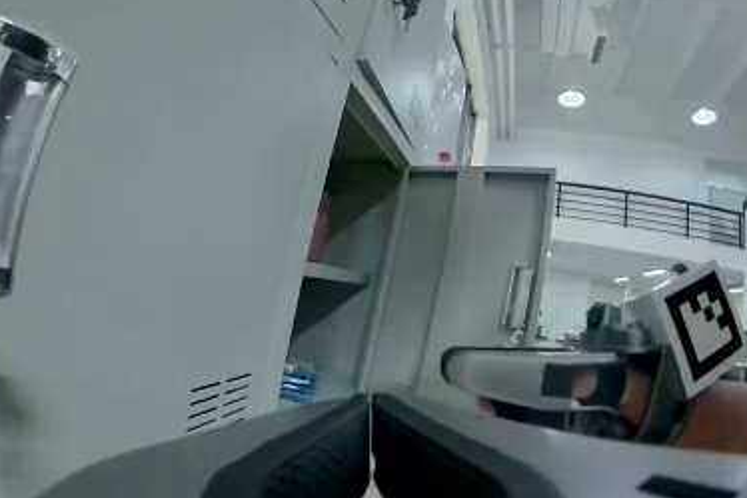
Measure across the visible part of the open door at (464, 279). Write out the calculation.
Actual size: about 25.5 cm
Edges: (383, 267), (537, 290)
Size in the image = sqrt((537 - 383)^2 + (290 - 267)^2) = 156 px
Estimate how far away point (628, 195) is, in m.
4.88
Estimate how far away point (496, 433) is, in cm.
7.4
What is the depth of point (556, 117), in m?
5.31
